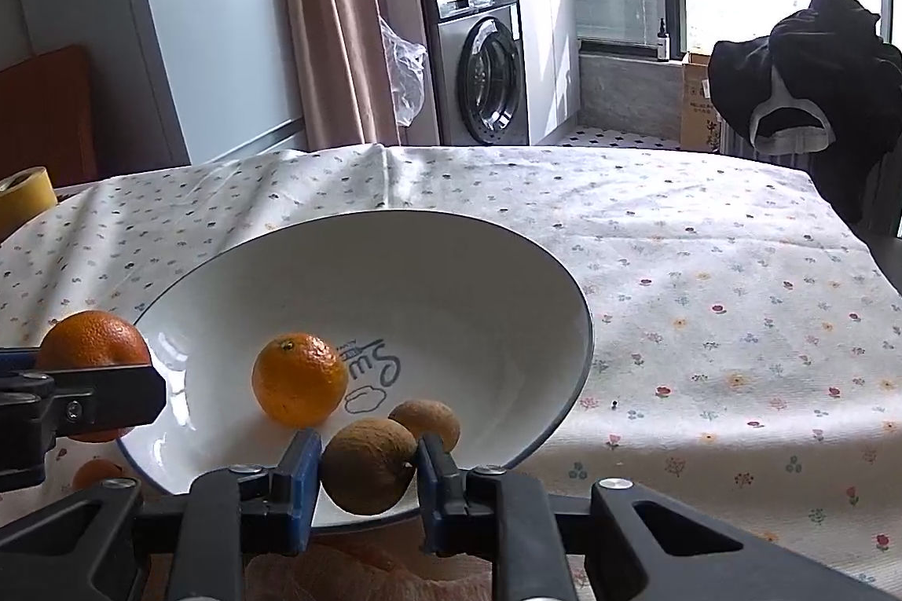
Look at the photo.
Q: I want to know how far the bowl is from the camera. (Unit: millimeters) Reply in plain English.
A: Roughly 283mm from the viewpoint.
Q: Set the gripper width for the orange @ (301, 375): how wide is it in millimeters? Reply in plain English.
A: Maybe 38mm.
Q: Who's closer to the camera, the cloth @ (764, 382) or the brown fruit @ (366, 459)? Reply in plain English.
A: The brown fruit, it seems.
